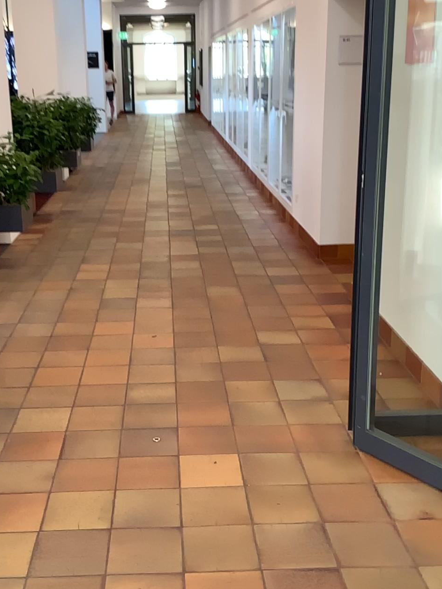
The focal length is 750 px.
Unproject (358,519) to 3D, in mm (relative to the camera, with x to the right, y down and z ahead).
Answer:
(487, 798, 2745)

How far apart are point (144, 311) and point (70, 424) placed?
1.52 meters

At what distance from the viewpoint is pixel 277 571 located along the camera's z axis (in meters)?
2.46

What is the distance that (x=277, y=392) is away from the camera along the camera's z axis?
375cm

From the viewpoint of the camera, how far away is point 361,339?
3.22 metres

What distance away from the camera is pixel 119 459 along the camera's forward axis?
10.3 feet

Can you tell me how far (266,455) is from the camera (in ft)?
10.4

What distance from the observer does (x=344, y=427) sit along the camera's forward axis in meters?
3.38

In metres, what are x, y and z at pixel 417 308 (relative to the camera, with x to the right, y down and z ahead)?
(1.05, 0.07, 4.06)

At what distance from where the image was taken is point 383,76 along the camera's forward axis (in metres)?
3.07

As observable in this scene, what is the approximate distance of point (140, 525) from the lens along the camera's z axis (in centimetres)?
269

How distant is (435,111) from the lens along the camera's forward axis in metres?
3.80

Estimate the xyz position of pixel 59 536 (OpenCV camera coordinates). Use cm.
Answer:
(-56, 84, 262)
